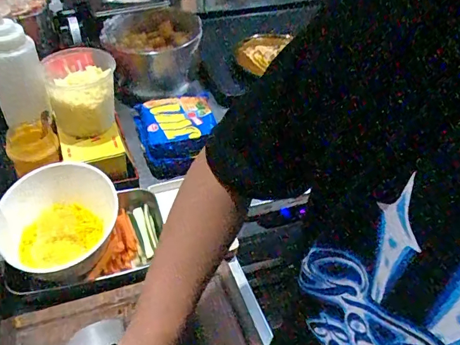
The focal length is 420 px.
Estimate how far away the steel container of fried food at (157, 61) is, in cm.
92.6
